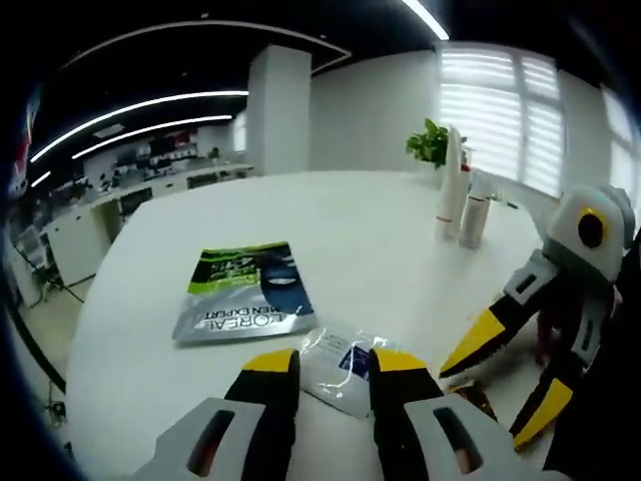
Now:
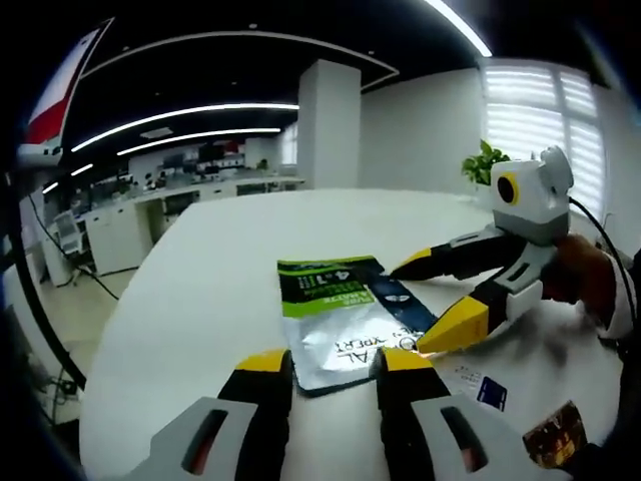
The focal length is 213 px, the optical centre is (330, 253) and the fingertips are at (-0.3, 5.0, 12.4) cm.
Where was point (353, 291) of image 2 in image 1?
[244, 274]
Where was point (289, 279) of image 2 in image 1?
[205, 265]
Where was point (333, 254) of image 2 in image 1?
[253, 239]
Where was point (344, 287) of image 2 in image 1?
[240, 271]
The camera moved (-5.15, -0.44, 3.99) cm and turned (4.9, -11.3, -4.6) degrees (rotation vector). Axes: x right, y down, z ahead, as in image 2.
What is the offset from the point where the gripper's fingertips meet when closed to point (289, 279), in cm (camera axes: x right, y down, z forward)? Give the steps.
In image 1: (205, 265)
Lens distortion: too large to triangulate
Depth ≈ 20.6 cm
Right of the camera = (x - centre x) × depth / focal length = (289 - 330) × 20.6 / 213 = -4.0 cm
Down from the camera = (y - centre y) × depth / focal length = (279 - 253) × 20.6 / 213 = 2.5 cm
From the fingertips = (right, down, depth) - fingertips = (-4.0, 2.5, 20.6) - (-0.3, 5.0, 12.4) = (-3.7, -2.5, 8.2) cm
Between the fingers? no
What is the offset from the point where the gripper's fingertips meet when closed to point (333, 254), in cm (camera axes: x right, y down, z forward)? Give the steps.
In image 1: (253, 239)
Lens distortion: too large to triangulate
Depth ≈ 27.3 cm
Right of the camera ≈ 0.3 cm
Down from the camera ≈ 0.0 cm
From the fingertips = (right, down, depth) - fingertips = (0.3, 0.0, 27.3) - (-0.3, 5.0, 12.4) = (0.6, -5.0, 14.9) cm
Between the fingers? no
